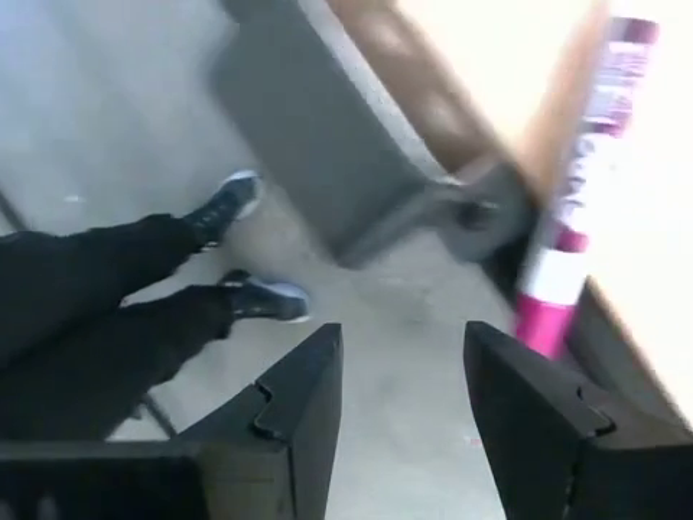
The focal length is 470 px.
1. what is distance of the spot at x=648, y=84 to the camera
3.8 in.
2. Has the spot at x=601, y=241 got more than 6 in of space between it and the camera? (Y/N)
N.
3. Tell me the distance from the viewpoint to the spot at x=552, y=42.
4.0 in.
4. I need the actual distance from the spot at x=481, y=386 to the spot at x=601, y=241, not the on-screen one.
1.9 in.
